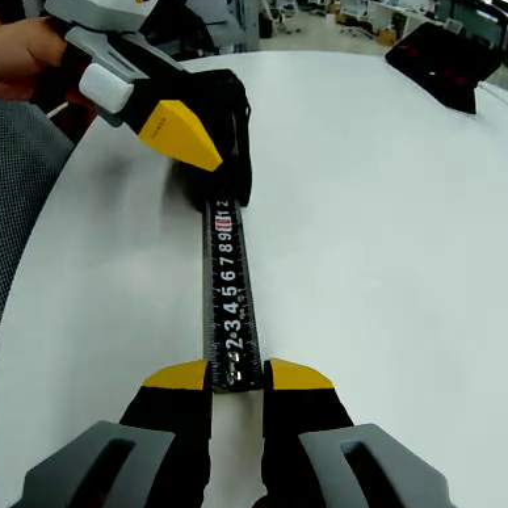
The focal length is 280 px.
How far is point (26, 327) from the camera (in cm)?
14.0
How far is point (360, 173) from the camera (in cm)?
20.6
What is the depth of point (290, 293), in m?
0.151
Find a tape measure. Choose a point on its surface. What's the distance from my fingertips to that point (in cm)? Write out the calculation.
Where the fingertips would meet: pixel (247, 348), depth ≈ 12.5 cm
Tape measure: pixel (232, 353), depth ≈ 11.1 cm
Ahead = object depth - fingertip depth = 11.1 - 12.5 = -1.4 cm
Right of the fingertips ≈ -0.7 cm
Down from the fingertips ≈ -0.4 cm
Total distance = √(ahead² + right² + down²) = √((-1.4)² + (-0.7)² + (-0.4)²) = 1.6 cm
